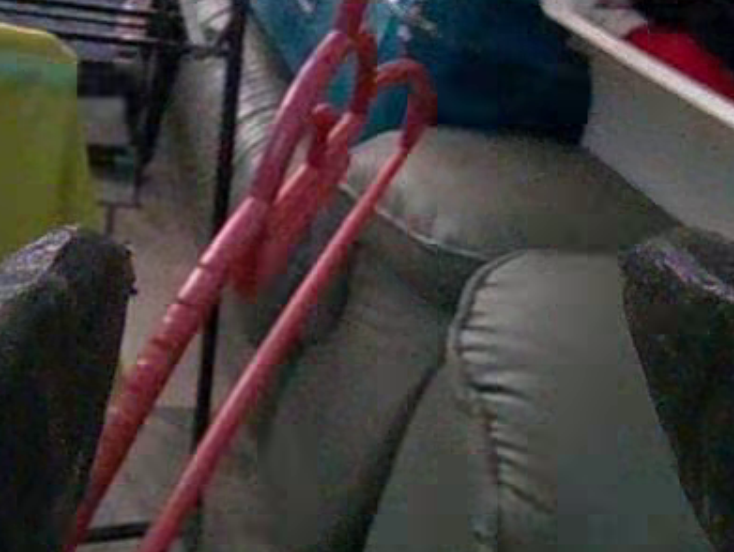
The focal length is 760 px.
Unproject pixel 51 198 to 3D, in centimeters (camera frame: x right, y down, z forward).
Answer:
(-11.5, -2.8, 26.8)

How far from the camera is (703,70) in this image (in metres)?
0.578

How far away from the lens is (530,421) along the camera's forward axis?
43.2 cm

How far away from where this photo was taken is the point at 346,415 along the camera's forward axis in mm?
680

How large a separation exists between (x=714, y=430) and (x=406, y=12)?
61.4 centimetres

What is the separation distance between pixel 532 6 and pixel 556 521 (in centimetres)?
43.3

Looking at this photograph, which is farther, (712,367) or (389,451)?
(389,451)

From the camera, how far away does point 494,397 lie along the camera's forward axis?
0.457 metres

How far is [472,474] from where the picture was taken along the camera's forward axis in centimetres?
47.0

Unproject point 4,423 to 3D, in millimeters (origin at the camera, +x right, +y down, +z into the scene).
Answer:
(-31, 13, 64)

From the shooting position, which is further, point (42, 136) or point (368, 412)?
point (368, 412)

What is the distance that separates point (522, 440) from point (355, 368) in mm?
253

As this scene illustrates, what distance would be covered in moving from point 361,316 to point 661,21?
348mm

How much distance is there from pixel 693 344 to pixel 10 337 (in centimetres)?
7.0

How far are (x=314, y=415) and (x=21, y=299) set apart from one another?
687 millimetres

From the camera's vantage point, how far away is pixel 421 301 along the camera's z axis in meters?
0.567

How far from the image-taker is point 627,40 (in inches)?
24.23

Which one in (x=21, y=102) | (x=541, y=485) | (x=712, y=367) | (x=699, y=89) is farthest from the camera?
(x=699, y=89)

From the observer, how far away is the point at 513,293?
0.484 m

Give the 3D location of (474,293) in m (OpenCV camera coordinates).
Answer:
(0.068, 0.011, 0.500)

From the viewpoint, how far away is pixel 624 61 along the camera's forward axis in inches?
23.34

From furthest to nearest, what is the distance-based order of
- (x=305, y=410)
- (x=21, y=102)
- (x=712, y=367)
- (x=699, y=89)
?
(x=305, y=410)
(x=699, y=89)
(x=21, y=102)
(x=712, y=367)

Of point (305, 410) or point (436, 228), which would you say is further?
point (305, 410)
